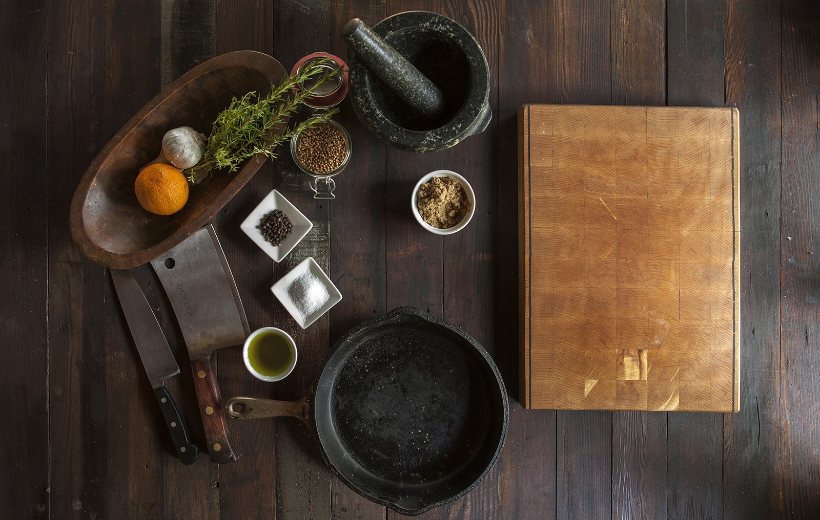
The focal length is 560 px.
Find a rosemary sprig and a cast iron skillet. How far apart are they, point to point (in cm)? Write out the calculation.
Rosemary sprig: at (258, 124), depth ≈ 72.1 cm
Cast iron skillet: at (403, 410), depth ≈ 78.5 cm
Offset across the image ≈ 43.1 cm
Depth offset = 78.5 - 72.1 = 6.4 cm
Straight-line distance = √(offset across the image² + depth offset²) = √(43.1² + 6.4²) = 43.6 cm
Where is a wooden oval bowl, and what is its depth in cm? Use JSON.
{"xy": [141, 144], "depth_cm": 73.7}
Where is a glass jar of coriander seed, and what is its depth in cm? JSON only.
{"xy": [328, 134], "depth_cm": 76.3}
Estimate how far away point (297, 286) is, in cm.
78.0
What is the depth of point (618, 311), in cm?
76.9
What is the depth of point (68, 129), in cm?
80.4
